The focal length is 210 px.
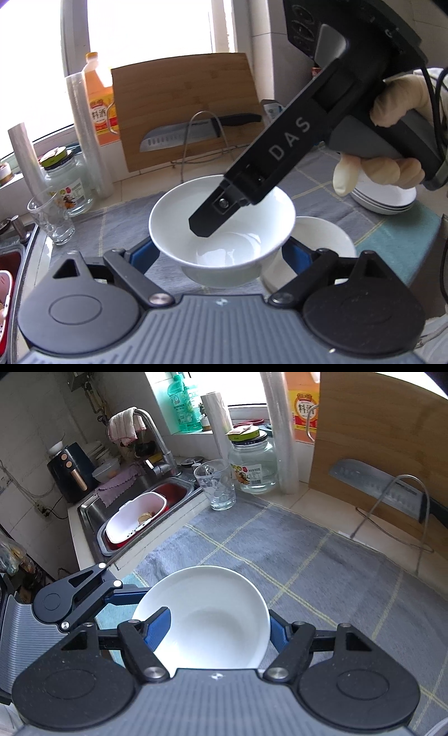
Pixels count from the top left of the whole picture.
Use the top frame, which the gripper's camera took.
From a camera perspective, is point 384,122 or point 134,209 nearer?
point 384,122

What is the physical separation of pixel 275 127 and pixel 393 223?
1.193ft

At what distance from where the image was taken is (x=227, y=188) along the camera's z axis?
0.10m

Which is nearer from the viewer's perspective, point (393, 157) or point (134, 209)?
point (393, 157)

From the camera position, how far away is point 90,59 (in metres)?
0.37

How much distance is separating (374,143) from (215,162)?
447 mm

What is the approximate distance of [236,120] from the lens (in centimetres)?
47.1

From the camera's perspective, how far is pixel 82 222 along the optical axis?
0.36 m

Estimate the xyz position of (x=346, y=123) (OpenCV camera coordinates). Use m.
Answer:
(0.075, -0.037, 0.104)

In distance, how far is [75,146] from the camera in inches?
17.39

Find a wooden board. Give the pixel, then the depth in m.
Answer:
(185, 109), 0.443 m

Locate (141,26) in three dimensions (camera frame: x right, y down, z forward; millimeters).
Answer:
(-245, -491, 464)

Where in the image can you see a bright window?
(146, 28)

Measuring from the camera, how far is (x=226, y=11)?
1.692 feet

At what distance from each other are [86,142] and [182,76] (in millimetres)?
264

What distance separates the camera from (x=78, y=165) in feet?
1.26

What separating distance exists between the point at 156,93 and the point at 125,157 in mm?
158

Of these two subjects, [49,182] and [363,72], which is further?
[49,182]

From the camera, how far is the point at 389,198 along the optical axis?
0.32 metres
